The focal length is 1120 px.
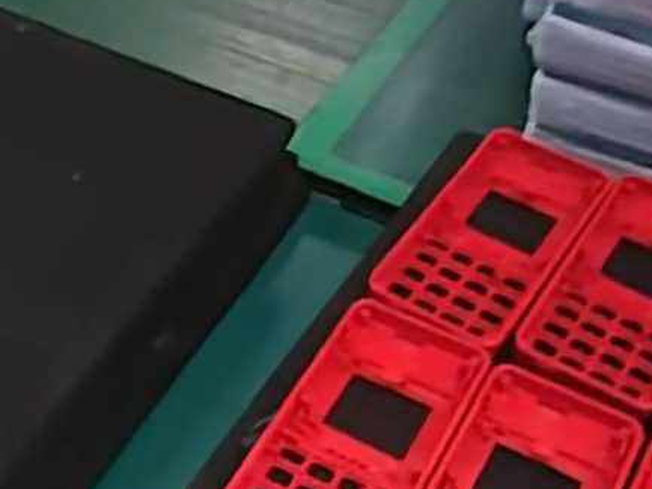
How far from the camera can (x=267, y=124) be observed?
1.898 ft

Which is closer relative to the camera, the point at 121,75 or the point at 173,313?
the point at 173,313

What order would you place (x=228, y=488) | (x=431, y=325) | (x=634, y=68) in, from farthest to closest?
(x=634, y=68) → (x=431, y=325) → (x=228, y=488)

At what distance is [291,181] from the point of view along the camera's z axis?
1.962 ft

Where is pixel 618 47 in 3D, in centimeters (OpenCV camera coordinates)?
(13.5, -9.1, 52.5)

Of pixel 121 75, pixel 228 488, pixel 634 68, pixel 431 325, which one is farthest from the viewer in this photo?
pixel 121 75

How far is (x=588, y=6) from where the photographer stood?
0.521 meters

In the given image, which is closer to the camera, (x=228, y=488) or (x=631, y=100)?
(x=228, y=488)

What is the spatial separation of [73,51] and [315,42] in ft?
0.566

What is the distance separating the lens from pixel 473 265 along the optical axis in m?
0.494

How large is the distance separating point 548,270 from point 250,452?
0.157 metres

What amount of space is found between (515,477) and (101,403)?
18.1 centimetres

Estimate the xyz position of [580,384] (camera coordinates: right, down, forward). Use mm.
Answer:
(101, 56, 448)

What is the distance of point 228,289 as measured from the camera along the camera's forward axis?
558 millimetres

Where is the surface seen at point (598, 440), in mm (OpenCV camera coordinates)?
(105, 75, 433)

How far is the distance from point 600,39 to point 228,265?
0.207 m

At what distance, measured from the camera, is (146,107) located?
57.2 cm

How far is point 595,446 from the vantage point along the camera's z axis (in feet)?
1.419

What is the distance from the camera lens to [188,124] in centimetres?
56.6

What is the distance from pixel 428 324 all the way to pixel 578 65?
16.0cm

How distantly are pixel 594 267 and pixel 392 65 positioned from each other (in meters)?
0.229

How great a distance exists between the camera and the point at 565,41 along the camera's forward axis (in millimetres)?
537

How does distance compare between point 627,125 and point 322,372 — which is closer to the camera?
point 322,372
